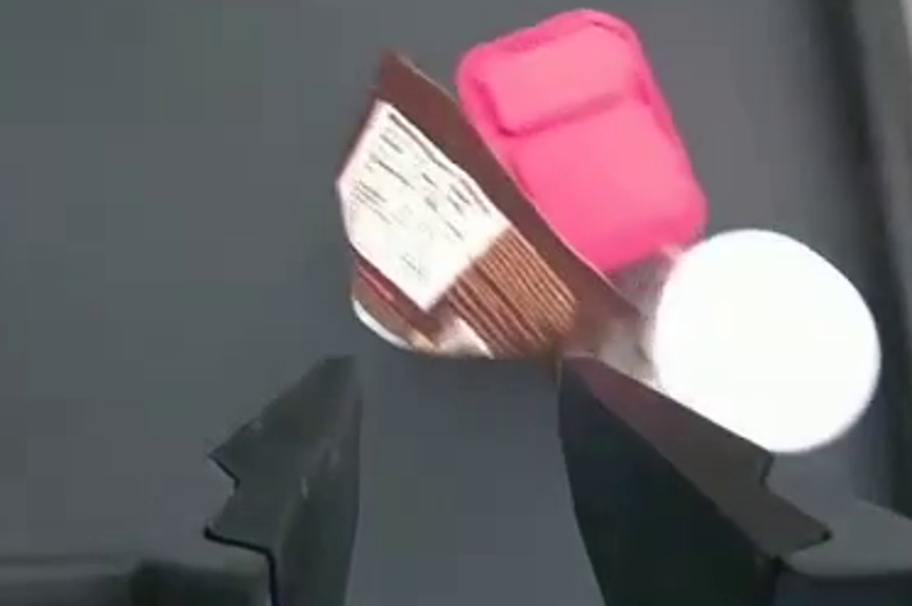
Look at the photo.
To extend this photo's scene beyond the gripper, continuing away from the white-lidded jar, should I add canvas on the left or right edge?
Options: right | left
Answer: left
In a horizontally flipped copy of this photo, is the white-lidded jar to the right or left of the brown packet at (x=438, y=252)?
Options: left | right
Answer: left
